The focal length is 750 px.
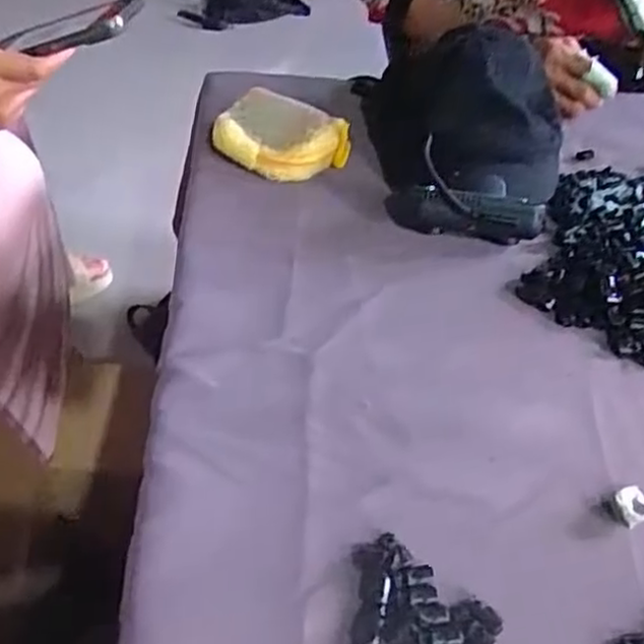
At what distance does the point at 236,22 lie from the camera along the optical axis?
2055 millimetres

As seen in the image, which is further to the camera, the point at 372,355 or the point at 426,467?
the point at 372,355

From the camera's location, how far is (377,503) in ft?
1.326

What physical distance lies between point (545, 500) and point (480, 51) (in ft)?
1.214

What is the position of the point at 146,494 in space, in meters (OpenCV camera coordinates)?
(-0.094, 0.093, 0.402)

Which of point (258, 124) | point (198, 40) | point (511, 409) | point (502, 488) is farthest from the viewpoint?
point (198, 40)

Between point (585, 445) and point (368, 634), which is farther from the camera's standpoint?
point (585, 445)

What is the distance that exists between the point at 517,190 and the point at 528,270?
9.2 centimetres

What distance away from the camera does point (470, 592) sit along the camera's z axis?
1.206 ft

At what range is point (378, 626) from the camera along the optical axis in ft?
1.144

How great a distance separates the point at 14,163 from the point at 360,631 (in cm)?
51.6

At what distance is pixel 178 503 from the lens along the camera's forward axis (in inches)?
15.82

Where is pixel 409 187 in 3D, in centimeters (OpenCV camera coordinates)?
(6.9, -10.5, 58.5)

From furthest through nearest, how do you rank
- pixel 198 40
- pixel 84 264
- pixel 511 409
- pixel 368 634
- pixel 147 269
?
pixel 198 40, pixel 147 269, pixel 84 264, pixel 511 409, pixel 368 634

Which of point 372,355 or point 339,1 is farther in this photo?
point 339,1

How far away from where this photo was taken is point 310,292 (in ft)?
1.745

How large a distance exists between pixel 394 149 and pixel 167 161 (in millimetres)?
1091

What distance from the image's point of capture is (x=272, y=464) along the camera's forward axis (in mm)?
426

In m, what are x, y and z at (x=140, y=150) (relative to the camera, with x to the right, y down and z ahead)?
(-0.396, -0.374, 1.631)

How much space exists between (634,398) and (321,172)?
1.025 feet

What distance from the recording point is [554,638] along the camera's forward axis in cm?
35.6

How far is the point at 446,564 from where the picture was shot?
37.7cm

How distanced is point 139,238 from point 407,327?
3.577 ft
